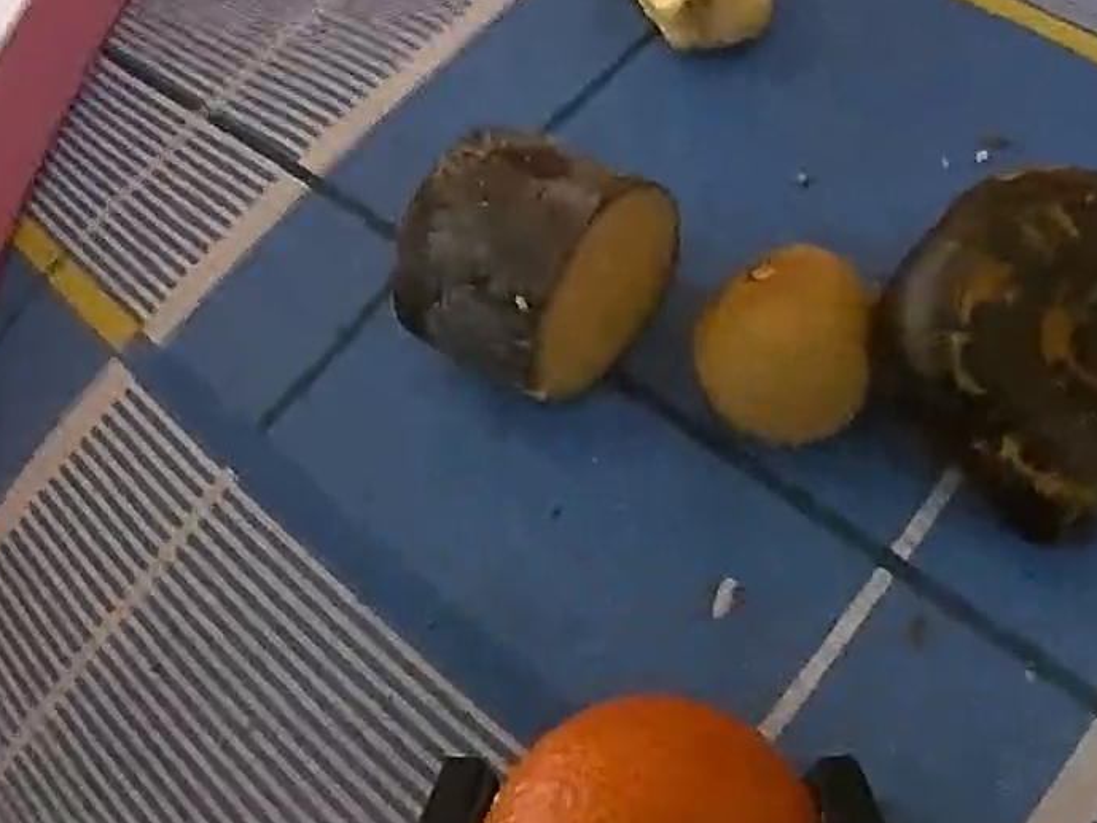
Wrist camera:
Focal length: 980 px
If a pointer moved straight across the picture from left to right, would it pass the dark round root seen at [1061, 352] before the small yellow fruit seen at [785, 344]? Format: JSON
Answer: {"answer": "no"}
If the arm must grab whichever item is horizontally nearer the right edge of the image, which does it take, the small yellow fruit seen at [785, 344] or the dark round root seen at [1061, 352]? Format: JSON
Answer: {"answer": "the dark round root"}
